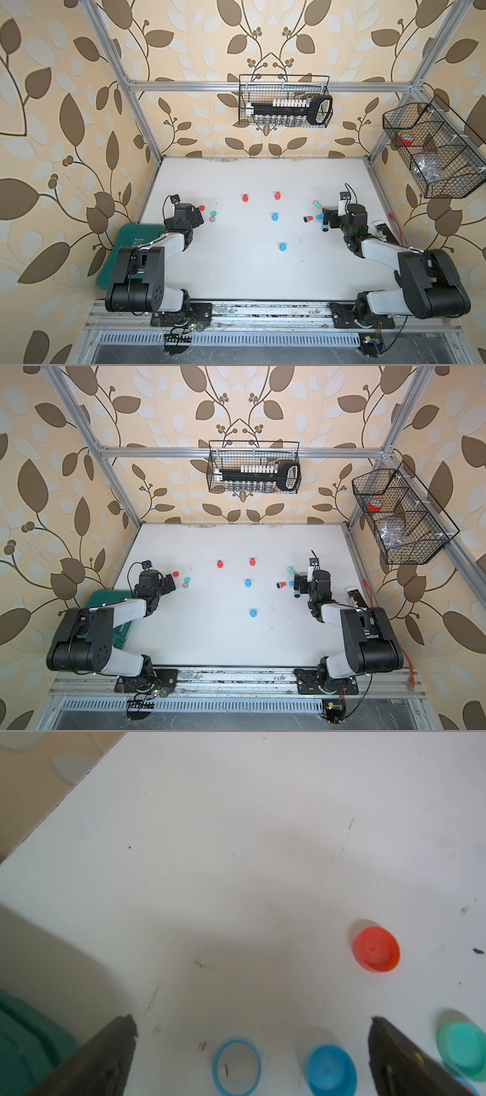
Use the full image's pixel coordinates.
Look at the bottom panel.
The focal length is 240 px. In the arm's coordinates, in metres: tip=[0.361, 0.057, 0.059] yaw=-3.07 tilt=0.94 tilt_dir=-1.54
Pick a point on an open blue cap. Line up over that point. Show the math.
Open blue cap: pixel (236, 1068)
Where the gripper would land: (245, 1025)
Offset right in the image: about -0.005 m
Offset up in the image: about -0.019 m
Image right, in the arm's axes = (cos(yaw), sin(yaw)) = (cos(-3.07), sin(-3.07)) = (-0.997, -0.072)
Image up, in the arm's axes = (-sin(yaw), cos(yaw)) = (0.072, -0.997)
Move = offset right * image right + offset up * image up = -0.005 * (-0.997, -0.072) + (-0.019) * (0.072, -0.997) = (0.004, 0.019) m
Goal = tip + move = (0.361, 0.057) + (0.004, 0.019) = (0.365, 0.076) m
Distance to move = sqrt(0.004^2 + 0.019^2) = 0.019 m
Lined up before moving (within 0.02 m)? 0.019 < 0.02, so yes
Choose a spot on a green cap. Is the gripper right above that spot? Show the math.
Green cap: pixel (467, 1052)
Where the gripper would land: (245, 1025)
Offset right in the image: about 0.125 m
Offset up in the image: about -0.013 m
Image right, in the arm's axes = (cos(yaw), sin(yaw)) = (cos(-3.07), sin(-3.07)) = (-0.997, -0.072)
Image up, in the arm's axes = (-sin(yaw), cos(yaw)) = (0.072, -0.997)
Move = offset right * image right + offset up * image up = 0.125 * (-0.997, -0.072) + (-0.013) * (0.072, -0.997) = (-0.126, 0.004) m
Goal = tip + move = (0.361, 0.057) + (-0.126, 0.004) = (0.235, 0.061) m
Distance to move = sqrt((-0.126)^2 + 0.004^2) = 0.126 m
Lined up (within 0.02 m)? 0.126 >= 0.02, so no
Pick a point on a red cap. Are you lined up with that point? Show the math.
Red cap: pixel (376, 950)
Where the gripper would land: (245, 1025)
Offset right in the image: about 0.084 m
Offset up in the image: about 0.040 m
Image right, in the arm's axes = (cos(yaw), sin(yaw)) = (cos(-3.07), sin(-3.07)) = (-0.997, -0.072)
Image up, in the arm's axes = (-sin(yaw), cos(yaw)) = (0.072, -0.997)
Move = offset right * image right + offset up * image up = 0.084 * (-0.997, -0.072) + 0.040 * (0.072, -0.997) = (-0.081, -0.046) m
Goal = tip + move = (0.361, 0.057) + (-0.081, -0.046) = (0.280, 0.011) m
Distance to move = sqrt((-0.081)^2 + (-0.046)^2) = 0.093 m
Lined up (within 0.02 m)? 0.093 >= 0.02, so no
